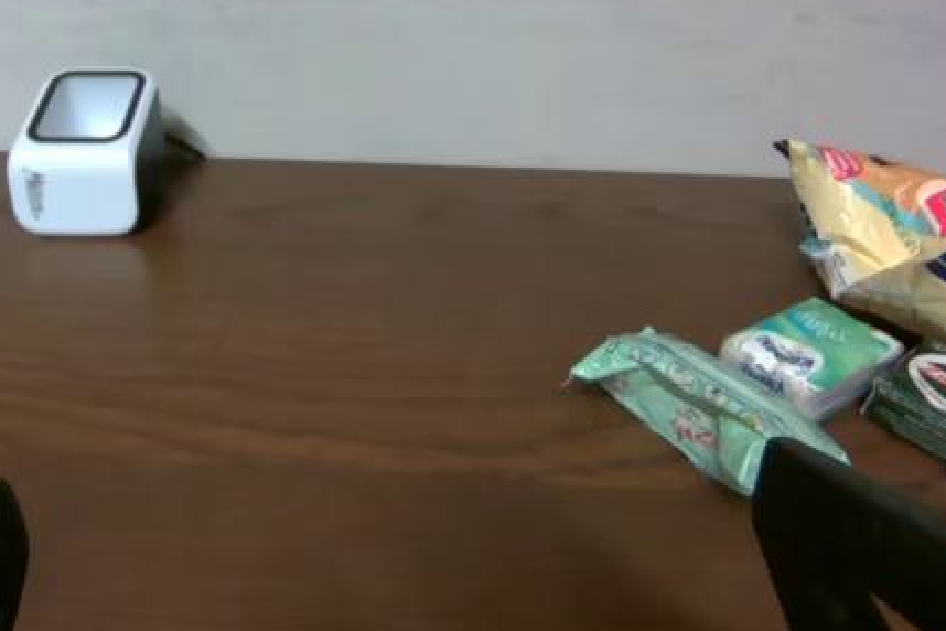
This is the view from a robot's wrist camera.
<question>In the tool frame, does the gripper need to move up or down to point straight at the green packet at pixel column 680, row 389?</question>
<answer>Down</answer>
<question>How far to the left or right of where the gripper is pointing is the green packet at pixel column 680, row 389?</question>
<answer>Right by 134mm</answer>
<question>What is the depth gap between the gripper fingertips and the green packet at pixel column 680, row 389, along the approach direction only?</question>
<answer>188mm</answer>
